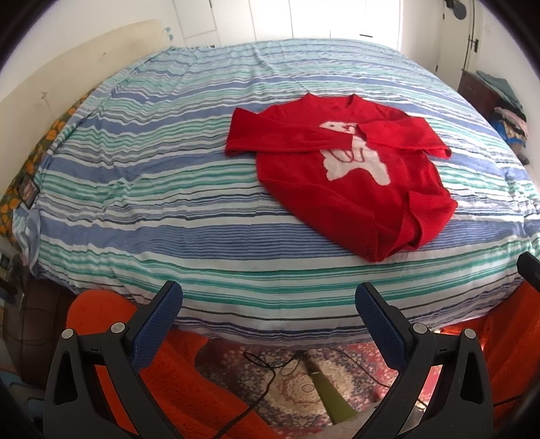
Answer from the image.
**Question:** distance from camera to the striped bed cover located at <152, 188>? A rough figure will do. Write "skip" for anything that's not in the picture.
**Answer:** 14 inches

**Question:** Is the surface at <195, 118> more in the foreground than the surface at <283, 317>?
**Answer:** no

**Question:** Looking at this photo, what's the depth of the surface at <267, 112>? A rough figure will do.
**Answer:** 17 inches

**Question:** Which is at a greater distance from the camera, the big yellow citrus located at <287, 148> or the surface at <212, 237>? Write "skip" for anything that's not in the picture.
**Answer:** skip

